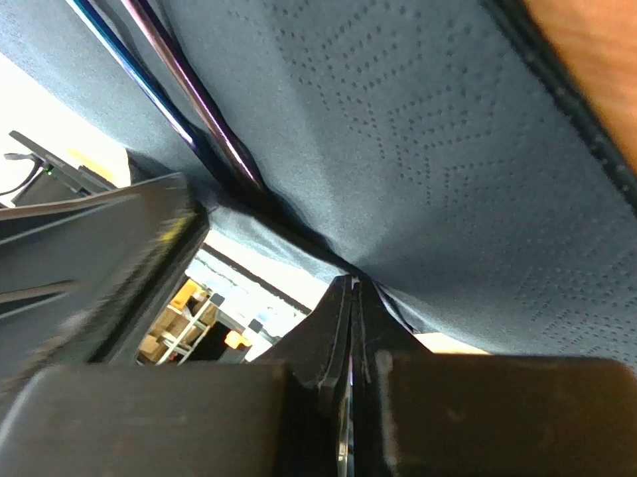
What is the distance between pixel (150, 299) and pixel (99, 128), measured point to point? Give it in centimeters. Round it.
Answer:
12
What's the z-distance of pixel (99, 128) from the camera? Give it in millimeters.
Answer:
198
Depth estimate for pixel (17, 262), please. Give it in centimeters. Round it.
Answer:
11
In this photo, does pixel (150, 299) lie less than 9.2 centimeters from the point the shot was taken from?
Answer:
no
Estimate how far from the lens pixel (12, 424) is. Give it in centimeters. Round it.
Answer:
3
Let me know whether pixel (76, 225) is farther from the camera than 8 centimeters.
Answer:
yes
